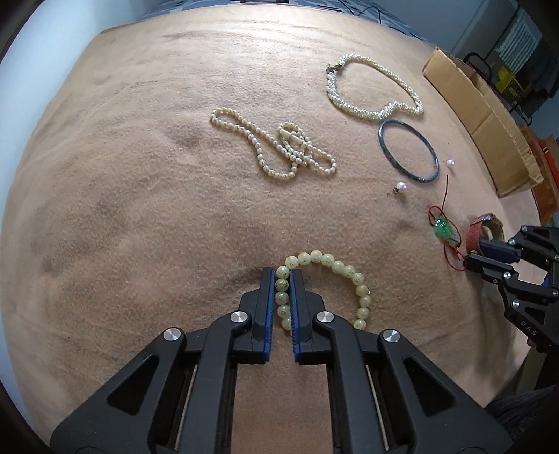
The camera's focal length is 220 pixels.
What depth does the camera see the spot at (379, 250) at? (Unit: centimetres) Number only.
13.2

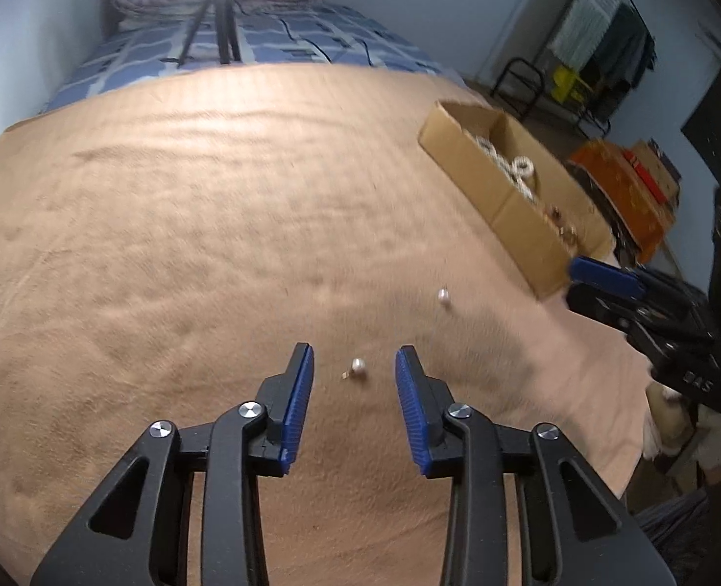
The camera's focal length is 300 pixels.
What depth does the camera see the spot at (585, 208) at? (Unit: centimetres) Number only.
32.2

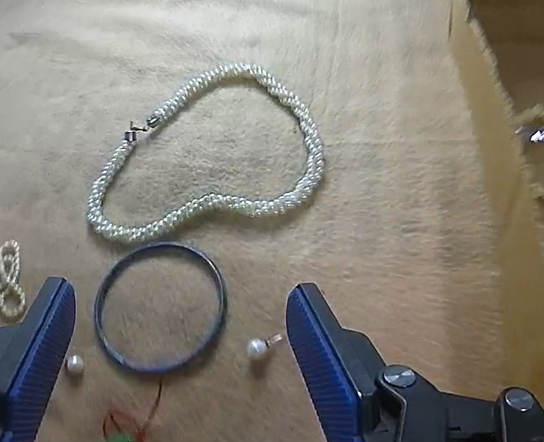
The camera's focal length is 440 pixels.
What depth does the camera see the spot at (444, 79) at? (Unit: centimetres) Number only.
24.9

